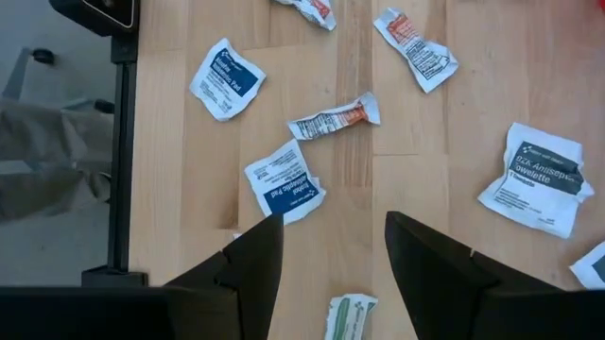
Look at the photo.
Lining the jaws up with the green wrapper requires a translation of 1.6 centimetres right and 10.0 centimetres down.
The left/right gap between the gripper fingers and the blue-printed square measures 2.5 centimetres left.
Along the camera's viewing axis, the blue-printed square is 21.3 centimetres out.
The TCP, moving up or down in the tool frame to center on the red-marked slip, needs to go 1.7 centimetres up.
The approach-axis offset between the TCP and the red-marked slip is 10.8 centimetres.
